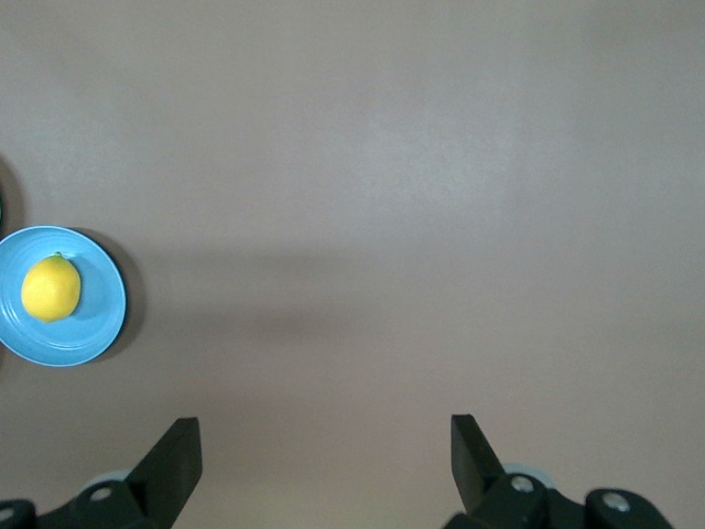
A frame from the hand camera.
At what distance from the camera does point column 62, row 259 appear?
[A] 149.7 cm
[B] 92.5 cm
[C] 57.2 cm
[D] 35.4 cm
C
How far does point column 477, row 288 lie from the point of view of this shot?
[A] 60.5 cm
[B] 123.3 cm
A
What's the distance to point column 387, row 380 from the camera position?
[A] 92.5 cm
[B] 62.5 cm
B
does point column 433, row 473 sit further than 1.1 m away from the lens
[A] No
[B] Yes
A
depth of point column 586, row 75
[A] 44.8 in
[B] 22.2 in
B
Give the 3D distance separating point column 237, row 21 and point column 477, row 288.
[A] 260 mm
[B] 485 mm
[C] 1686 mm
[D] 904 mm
B
